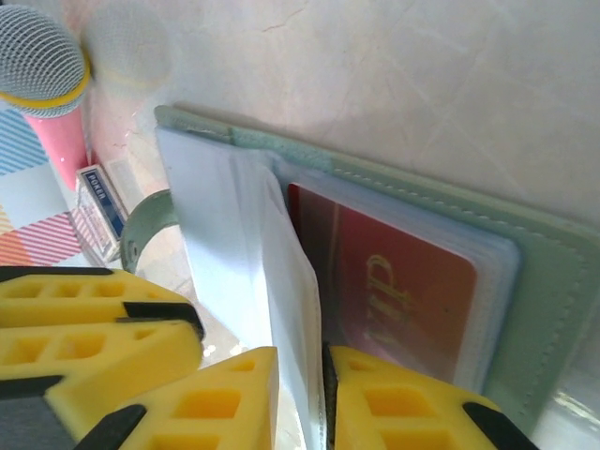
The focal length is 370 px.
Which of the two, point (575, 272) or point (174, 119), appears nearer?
point (575, 272)

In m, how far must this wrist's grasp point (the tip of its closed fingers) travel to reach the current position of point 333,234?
0.034

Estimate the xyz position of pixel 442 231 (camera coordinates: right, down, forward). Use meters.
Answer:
(0.029, 0.001, 0.074)

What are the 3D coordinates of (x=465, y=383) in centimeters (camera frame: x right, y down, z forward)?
(3.9, 3.7, 8.5)

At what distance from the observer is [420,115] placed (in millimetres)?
74

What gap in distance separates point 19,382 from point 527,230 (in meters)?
0.108

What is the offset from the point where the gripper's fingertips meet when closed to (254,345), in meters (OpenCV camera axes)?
(-0.019, 0.017, 0.068)

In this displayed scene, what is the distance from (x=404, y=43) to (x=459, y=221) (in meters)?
0.036

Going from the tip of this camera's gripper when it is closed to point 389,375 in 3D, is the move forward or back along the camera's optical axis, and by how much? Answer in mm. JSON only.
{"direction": "back", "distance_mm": 20}

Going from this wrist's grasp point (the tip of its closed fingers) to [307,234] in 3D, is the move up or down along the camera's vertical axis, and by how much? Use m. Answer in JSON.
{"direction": "up", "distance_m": 0.033}

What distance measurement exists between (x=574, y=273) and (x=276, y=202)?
2.73 inches

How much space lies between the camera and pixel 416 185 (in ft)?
0.255

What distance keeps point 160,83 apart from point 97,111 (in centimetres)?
11.1

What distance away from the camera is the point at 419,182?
77mm

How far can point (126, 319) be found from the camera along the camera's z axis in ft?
0.360

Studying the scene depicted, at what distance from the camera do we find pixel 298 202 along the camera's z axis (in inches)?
3.91

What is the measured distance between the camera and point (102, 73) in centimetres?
20.3

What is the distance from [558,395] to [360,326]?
45mm

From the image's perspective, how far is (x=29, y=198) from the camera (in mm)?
571

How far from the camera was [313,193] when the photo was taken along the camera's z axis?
0.308 feet

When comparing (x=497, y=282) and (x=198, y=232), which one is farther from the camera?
(x=198, y=232)

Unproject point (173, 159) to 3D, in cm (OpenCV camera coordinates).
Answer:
(-4.9, -2.7, 14.8)

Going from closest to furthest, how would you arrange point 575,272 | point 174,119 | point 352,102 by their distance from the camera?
point 575,272
point 352,102
point 174,119

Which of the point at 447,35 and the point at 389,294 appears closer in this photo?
the point at 447,35

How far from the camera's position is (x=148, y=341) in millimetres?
97

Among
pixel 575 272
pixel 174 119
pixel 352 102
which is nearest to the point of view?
pixel 575 272

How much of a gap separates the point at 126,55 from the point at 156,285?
113 mm
